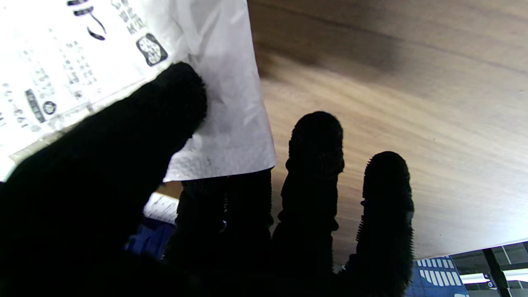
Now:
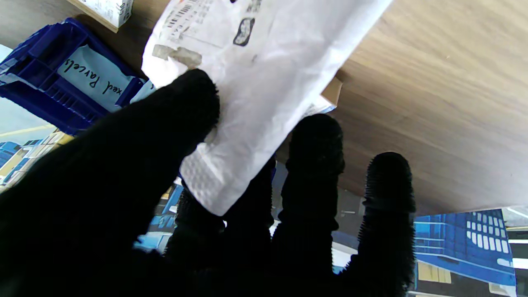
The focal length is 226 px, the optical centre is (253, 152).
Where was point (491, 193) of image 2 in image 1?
[429, 248]
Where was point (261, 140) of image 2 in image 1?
moved
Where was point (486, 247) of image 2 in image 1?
[442, 284]
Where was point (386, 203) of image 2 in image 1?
on the gripper
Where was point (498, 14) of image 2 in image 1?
[371, 119]
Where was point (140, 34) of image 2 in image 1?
out of view
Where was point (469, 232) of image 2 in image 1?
[422, 271]
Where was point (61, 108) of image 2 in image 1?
out of view
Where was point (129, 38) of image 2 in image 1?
out of view
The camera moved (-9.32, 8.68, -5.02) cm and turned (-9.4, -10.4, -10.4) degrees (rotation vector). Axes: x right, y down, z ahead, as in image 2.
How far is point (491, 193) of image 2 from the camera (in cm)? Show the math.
Same point in image 1: (429, 248)
Lens distortion: small
Corrected for the turn = (429, 248) rotated by (9.4, 10.4, 10.4) degrees = (469, 255)
Disparity in y = 255 − 193 = 62 px
Pixels from centre = 255 − 152 = 103 px
Depth = (focal length × move down − pixels from centre × move ahead) / disparity = (226 × 8.68 − 103 × (-5.02)) / 62 = (1961.68 − (-517.06)) / 62 = 2478.74 / 62 = 40.0 cm
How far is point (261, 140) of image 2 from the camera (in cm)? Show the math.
Same point in image 1: it moved, so can't triangulate
Estimated depth ≈ 8.9 cm
